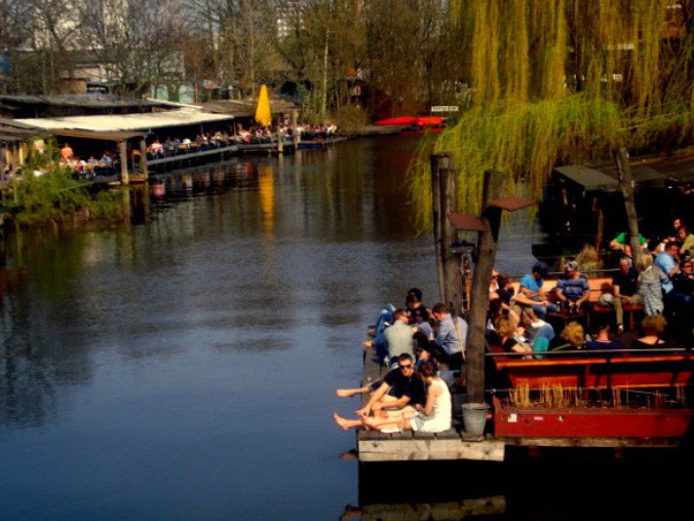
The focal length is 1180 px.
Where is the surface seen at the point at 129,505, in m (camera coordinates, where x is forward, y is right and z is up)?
(14.60, -2.70, -3.03)

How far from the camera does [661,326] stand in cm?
1463

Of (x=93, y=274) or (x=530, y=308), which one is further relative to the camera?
(x=93, y=274)

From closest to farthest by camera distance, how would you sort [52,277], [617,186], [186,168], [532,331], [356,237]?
1. [532,331]
2. [617,186]
3. [52,277]
4. [356,237]
5. [186,168]

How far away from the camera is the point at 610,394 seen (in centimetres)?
1428

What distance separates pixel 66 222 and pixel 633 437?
100 ft

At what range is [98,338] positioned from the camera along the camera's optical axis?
23.1 meters

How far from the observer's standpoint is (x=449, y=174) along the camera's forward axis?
18548 millimetres

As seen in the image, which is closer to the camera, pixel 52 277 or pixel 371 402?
pixel 371 402

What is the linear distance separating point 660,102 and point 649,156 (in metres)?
1.11

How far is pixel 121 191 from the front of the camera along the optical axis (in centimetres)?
5087

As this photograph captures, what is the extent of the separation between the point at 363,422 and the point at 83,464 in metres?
4.29

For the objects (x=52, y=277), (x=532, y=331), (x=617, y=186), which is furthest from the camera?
(x=52, y=277)

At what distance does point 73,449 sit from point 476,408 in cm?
616

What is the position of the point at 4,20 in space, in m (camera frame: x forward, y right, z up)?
(75.29, -22.00, 15.43)

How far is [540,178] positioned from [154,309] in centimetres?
880

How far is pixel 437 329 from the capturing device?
56.0 ft

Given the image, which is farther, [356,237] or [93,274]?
[356,237]

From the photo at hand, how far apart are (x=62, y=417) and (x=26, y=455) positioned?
5.58ft

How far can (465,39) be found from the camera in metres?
25.2

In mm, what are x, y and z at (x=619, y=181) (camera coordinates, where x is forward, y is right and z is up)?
(19954, 4624, 1341)

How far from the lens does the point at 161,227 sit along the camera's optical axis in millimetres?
39649

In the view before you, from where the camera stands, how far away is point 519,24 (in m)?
24.0
